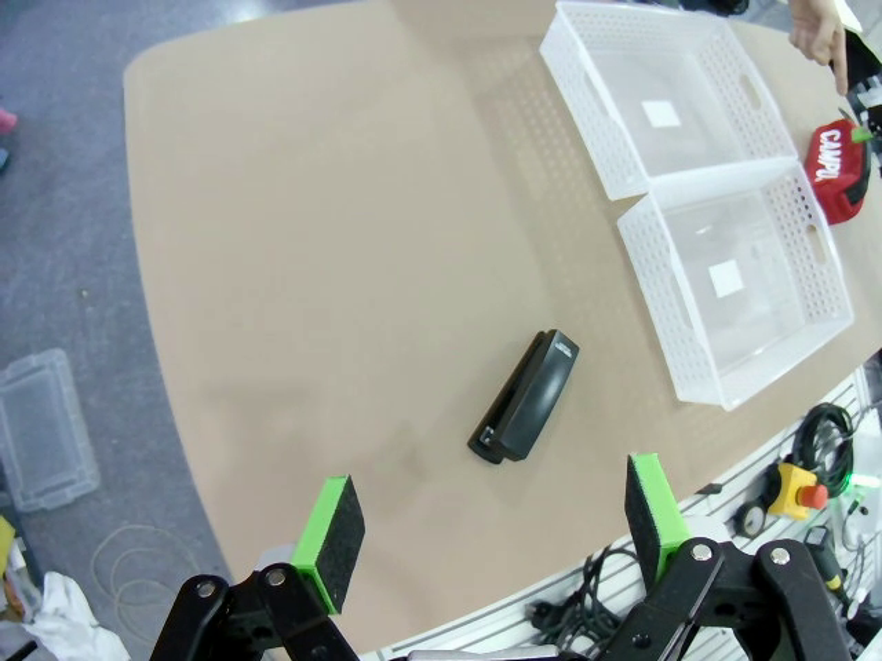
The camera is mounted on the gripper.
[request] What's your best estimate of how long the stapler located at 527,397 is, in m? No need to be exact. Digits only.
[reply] 0.12
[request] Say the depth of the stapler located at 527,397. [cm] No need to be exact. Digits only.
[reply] 38
